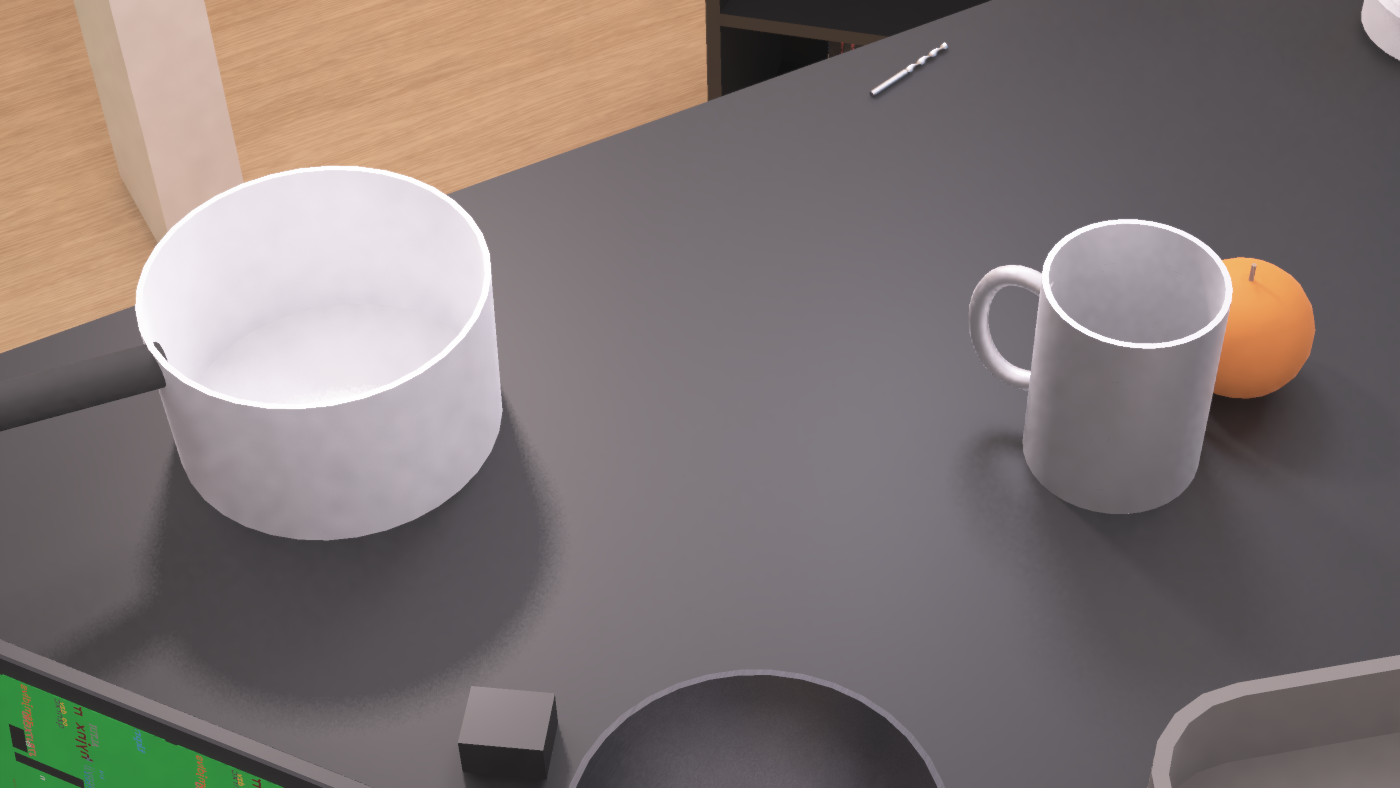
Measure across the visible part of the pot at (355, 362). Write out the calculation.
Physical span ~ 18.7 cm
Opposite edges: (140, 279), (500, 418)
Span in the image = sqrt((500 - 140)**2 + (418 - 279)**2) = 386 px
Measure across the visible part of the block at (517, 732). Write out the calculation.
Physical span ~ 4.1 cm
Opposite edges: (461, 728), (554, 736)
Span in the image = sqrt((554 - 461)**2 + (736 - 728)**2) = 93 px
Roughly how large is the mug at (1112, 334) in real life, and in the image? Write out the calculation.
Physical span ~ 13.7 cm
Opposite edges: (1067, 236), (1184, 489)
Span in the image = sqrt((1184 - 1067)**2 + (489 - 236)**2) = 279 px
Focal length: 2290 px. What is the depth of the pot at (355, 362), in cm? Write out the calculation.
Distance = focal length * physical span / span in the image = 2290 * 18.7 / 386 = 110.9 cm
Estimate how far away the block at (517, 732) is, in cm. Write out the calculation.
Distance = focal length * physical span / span in the image = 2290 * 4.1 / 93 = 101.0 cm
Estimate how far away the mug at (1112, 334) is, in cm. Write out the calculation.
Distance = focal length * physical span / span in the image = 2290 * 13.7 / 279 = 112.4 cm
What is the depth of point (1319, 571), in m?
1.082
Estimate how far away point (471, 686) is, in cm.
101.8
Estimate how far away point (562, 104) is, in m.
2.838
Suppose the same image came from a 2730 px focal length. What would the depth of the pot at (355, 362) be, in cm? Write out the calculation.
Distance = focal length * physical span / span in the image = 2730 * 18.7 / 386 = 132.3 cm
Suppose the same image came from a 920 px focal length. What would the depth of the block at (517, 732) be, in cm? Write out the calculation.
Distance = focal length * physical span / span in the image = 920 * 4.1 / 93 = 40.6 cm
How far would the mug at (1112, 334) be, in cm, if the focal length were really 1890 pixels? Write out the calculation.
Distance = focal length * physical span / span in the image = 1890 * 13.7 / 279 = 92.8 cm
